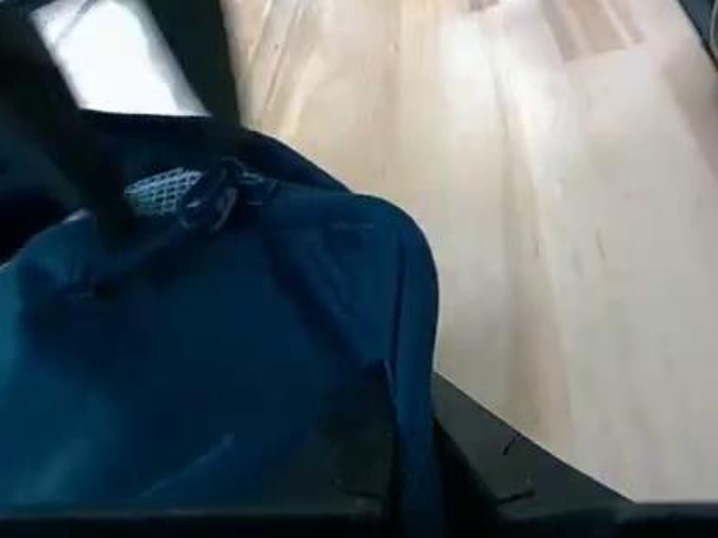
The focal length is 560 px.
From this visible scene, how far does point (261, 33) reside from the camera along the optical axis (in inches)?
13.20

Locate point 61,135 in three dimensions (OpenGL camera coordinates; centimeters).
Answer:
(-7.1, 3.2, -13.3)

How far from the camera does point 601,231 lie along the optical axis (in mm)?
158

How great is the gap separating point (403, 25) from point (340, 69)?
39mm

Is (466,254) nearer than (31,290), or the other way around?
(31,290)

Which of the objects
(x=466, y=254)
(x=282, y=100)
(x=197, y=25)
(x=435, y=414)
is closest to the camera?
(x=435, y=414)

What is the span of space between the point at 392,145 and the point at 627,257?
0.10m

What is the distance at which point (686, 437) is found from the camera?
0.12 m

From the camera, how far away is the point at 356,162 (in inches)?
8.61

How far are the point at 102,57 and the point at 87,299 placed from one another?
33.7cm

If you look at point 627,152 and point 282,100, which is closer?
point 627,152

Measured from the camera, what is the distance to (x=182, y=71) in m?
0.12

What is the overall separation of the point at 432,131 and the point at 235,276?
110 mm

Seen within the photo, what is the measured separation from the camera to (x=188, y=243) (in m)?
0.14

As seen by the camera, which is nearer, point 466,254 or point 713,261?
point 713,261

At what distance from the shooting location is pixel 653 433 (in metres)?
0.12

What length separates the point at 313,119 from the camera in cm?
25.1

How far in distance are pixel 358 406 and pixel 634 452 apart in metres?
0.07

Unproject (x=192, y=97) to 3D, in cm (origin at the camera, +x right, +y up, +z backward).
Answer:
(-3.5, 3.6, -11.9)

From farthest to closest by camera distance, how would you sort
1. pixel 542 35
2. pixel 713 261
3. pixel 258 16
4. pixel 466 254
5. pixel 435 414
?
pixel 258 16
pixel 542 35
pixel 466 254
pixel 713 261
pixel 435 414

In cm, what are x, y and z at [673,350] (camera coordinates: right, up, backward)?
(7.3, -1.9, -12.9)

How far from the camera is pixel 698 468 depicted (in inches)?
4.42

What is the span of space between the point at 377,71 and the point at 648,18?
110 millimetres
